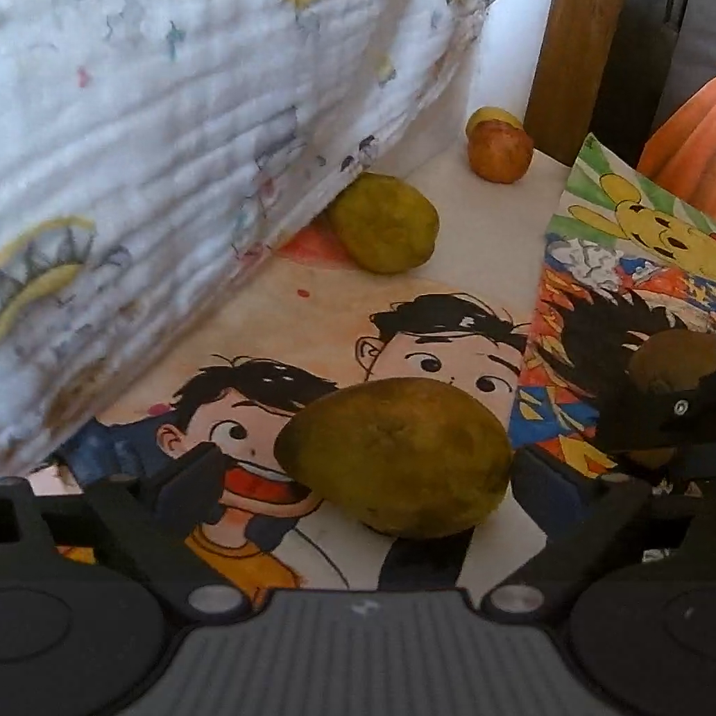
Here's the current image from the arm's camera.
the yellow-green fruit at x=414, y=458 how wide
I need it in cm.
6.4 centimetres

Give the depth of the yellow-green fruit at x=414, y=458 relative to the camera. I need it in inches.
5.5 inches

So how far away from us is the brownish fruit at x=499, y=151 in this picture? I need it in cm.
44.7 centimetres

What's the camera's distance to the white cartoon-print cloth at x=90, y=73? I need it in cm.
9.1 centimetres

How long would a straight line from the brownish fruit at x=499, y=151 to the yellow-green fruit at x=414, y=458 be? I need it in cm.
38.1 centimetres

